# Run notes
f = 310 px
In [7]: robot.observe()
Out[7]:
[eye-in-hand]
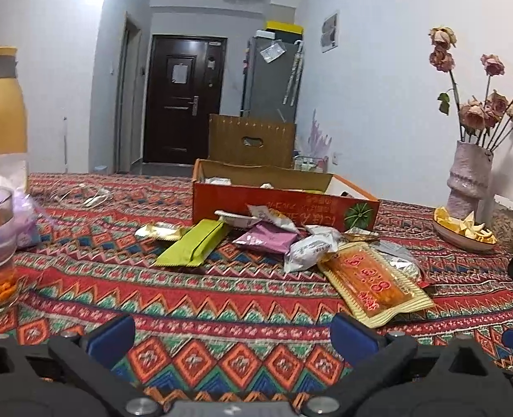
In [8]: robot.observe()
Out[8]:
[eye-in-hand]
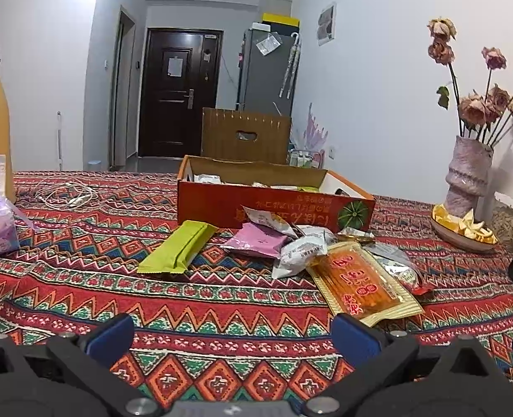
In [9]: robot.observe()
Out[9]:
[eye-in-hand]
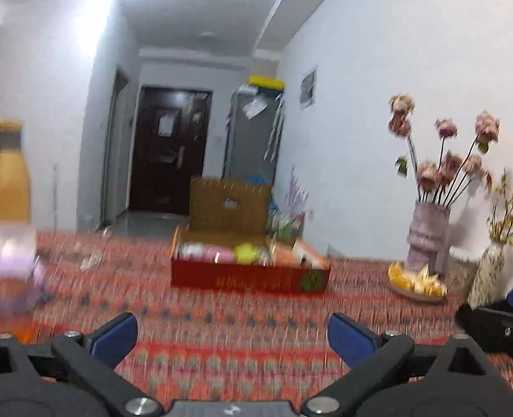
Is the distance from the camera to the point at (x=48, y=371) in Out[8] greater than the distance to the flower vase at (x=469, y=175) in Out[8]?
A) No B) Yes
A
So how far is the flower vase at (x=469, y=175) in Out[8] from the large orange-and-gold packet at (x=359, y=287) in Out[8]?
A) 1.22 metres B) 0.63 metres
B
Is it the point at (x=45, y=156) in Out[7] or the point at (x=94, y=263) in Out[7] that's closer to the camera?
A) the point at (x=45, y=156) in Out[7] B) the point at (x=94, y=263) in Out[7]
B
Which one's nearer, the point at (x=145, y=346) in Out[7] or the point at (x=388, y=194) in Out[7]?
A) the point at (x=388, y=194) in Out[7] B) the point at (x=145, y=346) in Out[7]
B
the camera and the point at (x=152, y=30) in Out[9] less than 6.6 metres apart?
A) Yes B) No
A
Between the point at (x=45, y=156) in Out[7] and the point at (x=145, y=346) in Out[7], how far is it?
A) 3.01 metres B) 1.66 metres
A
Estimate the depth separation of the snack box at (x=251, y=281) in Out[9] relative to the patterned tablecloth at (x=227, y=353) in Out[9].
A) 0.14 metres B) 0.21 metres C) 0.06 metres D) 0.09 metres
B
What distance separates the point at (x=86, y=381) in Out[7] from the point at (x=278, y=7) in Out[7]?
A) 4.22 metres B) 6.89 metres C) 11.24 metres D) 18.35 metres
A
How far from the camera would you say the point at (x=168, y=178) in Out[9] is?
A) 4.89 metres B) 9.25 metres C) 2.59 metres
A
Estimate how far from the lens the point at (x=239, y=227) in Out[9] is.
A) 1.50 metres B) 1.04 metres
A
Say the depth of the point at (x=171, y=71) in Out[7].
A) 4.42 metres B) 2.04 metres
A
